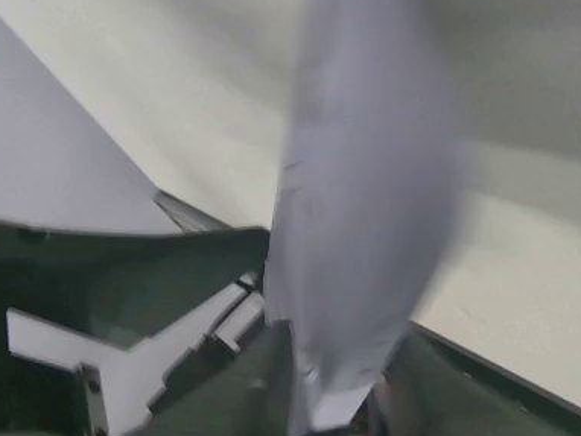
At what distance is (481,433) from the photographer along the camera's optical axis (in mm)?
73

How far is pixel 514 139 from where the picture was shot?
141 millimetres

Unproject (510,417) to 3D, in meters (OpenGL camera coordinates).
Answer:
(0.031, -0.028, -0.079)

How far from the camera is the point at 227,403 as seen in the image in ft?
0.291

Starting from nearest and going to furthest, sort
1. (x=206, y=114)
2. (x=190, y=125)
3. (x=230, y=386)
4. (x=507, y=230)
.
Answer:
(x=230, y=386)
(x=507, y=230)
(x=206, y=114)
(x=190, y=125)

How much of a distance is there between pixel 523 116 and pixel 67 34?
1.196ft

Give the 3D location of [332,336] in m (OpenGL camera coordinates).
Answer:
(0.009, -0.027, -0.131)

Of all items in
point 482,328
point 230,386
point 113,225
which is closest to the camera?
point 230,386

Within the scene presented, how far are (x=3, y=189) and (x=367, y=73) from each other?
62.2cm

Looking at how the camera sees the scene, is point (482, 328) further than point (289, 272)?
Yes

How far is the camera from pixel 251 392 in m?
0.094

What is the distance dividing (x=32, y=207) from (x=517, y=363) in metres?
0.580

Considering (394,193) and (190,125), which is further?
(190,125)

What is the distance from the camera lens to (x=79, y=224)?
0.715 m

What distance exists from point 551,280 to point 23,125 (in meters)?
0.610

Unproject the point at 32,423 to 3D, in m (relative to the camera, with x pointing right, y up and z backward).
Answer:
(-0.082, -0.066, -0.193)

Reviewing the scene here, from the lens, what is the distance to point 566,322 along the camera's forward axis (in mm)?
191

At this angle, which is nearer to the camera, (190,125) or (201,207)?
(190,125)

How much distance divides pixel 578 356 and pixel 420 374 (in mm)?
134

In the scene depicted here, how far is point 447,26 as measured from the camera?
5.12 inches

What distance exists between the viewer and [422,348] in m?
0.113

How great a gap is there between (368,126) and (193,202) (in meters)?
0.475

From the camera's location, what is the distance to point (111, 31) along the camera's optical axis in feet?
1.084
